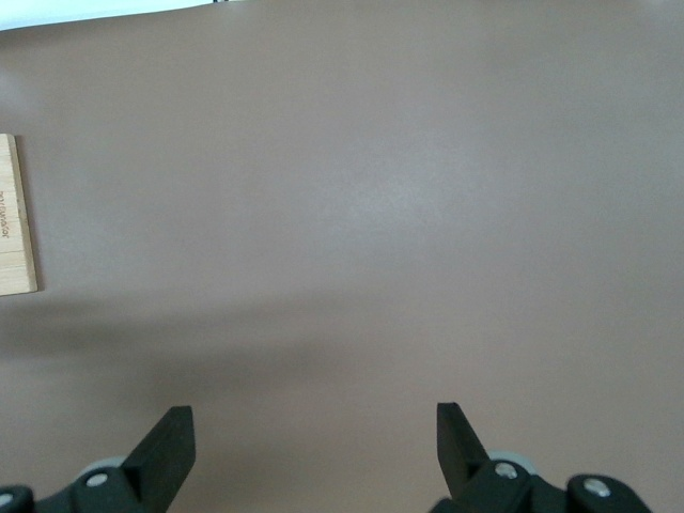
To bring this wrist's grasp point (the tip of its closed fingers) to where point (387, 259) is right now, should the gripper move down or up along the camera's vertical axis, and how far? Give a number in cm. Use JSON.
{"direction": "up", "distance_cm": 5.8}

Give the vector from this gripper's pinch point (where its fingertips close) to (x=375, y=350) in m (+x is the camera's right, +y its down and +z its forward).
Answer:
(0.058, 0.081, 0.473)

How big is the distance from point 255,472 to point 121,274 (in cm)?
37.3

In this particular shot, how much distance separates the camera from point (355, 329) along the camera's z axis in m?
0.635

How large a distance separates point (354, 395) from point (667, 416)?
49.3 centimetres

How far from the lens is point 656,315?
0.636m

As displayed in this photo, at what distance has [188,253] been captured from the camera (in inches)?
24.74

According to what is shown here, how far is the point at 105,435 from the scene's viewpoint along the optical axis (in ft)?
2.102

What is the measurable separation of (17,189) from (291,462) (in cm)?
58.3

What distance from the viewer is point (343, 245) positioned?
628mm

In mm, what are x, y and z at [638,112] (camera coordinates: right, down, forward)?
(445, -220, 620)

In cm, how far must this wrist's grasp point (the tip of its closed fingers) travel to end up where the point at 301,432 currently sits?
52.6

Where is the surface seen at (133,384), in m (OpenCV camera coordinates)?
(-0.329, 0.196, 0.638)

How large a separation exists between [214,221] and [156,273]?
4.68 inches

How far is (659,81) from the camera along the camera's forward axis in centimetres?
61.8

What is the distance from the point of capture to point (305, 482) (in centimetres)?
64.6

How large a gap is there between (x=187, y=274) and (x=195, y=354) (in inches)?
4.90

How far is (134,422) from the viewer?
0.640 m

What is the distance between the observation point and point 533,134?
0.621m

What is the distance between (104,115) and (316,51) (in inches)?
13.16

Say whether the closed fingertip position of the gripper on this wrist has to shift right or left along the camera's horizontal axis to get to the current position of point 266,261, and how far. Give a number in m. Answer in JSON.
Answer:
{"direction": "left", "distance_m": 0.108}

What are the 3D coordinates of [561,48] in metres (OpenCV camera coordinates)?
(0.326, -0.315, 0.615)
